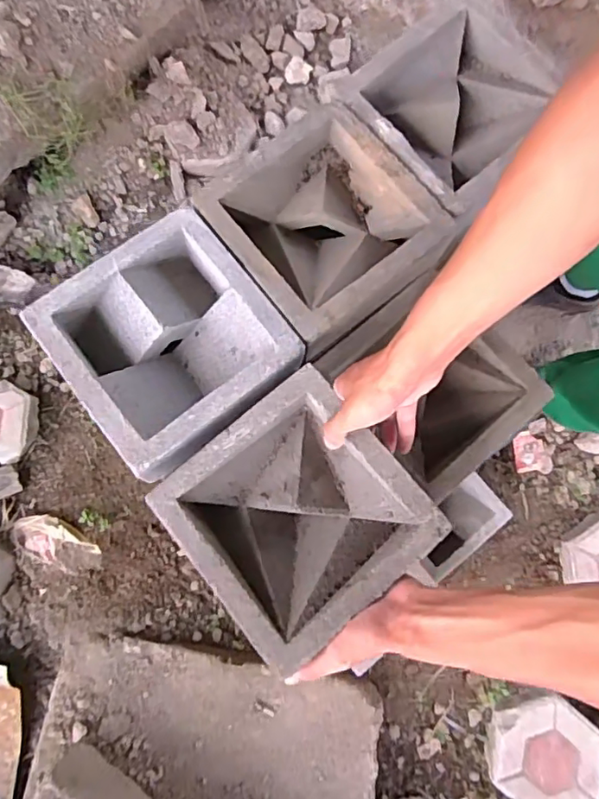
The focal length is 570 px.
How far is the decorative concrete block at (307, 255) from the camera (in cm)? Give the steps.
Endpoints: (266, 143), (386, 303)
True size: about 21.6 cm
Size in pixels = sqrt((386 - 266)^2 + (303 - 143)^2) = 200 px
Depth = focal length * true size / size in pixels = 570 * 21.6 / 200 = 61.6 cm
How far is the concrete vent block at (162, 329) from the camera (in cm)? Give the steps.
Endpoints: (102, 257), (231, 425)
True size: about 21.0 cm
Size in pixels = sqrt((231 - 102)^2 + (425 - 257)^2) = 212 px
Depth = focal length * true size / size in pixels = 570 * 21.0 / 212 = 56.5 cm
